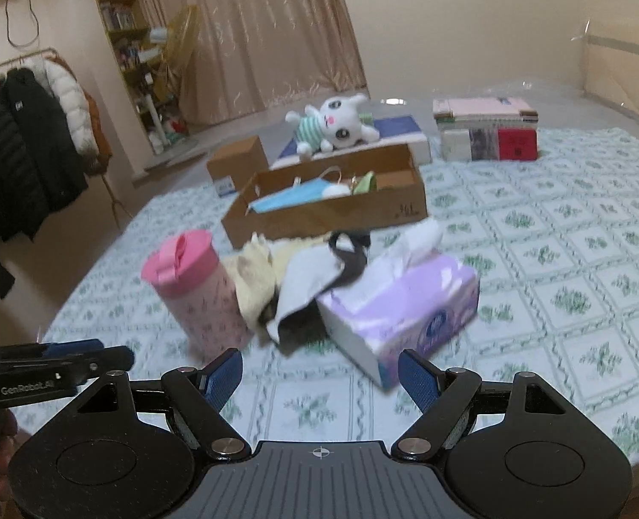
Query: Tell me by how much the surface at (97, 221) is farther from the camera than the surface at (294, 429).
A. 24.1 in
B. 6.4 in
C. 12.4 in
D. 46.8 in
Result: D.
Query: Tell me by how much the surface at (433, 52) is farther from the camera than the surface at (303, 347).
A. 9.3 in
B. 17.4 in
C. 32.9 in
D. 62.0 in
Result: C.
Query: Tell me by how much the surface at (192, 56) is farther from the camera than the surface at (415, 208).
A. 26.2 in
B. 55.9 in
Result: B.
Query: How far off is the surface at (66, 197) from whoever took this picture?
A. 35.9 in
B. 8.7 in
C. 14.0 in
D. 22.4 in
Result: A.
Query: How far apart, point to point, are the surface at (415, 208) and the surface at (97, 221)?
A. 67.1 in
B. 39.3 in
Result: A.
